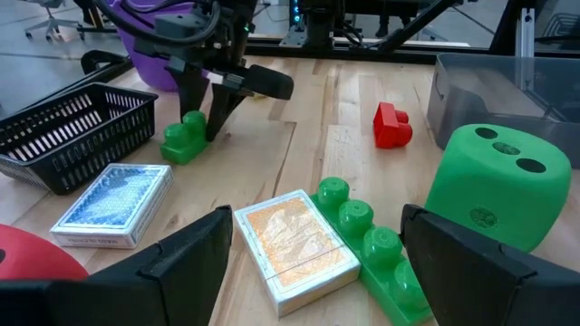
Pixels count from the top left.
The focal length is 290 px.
I'd like the distance from the camera to the surface at column 502, row 48.
Roughly 0.558 metres
Verify: the surface at column 79, row 35 has smaller depth from the camera than the surface at column 544, row 128. (Y/N)
N
How far is the surface at column 496, row 177 from where the picture was taken?
Roughly 0.196 metres
